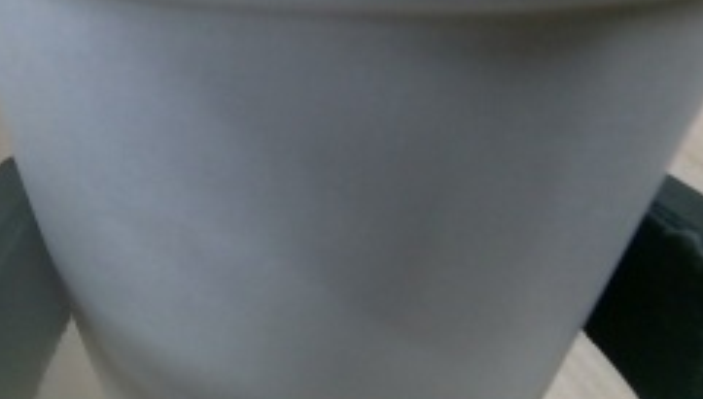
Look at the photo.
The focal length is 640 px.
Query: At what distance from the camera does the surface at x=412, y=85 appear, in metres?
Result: 0.039
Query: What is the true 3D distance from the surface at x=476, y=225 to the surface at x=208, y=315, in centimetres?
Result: 2.5
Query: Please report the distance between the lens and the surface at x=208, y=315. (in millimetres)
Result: 57
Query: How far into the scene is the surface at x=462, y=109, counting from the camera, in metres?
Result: 0.041
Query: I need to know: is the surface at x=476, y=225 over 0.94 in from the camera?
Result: yes
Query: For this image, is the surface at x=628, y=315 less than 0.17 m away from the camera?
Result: yes
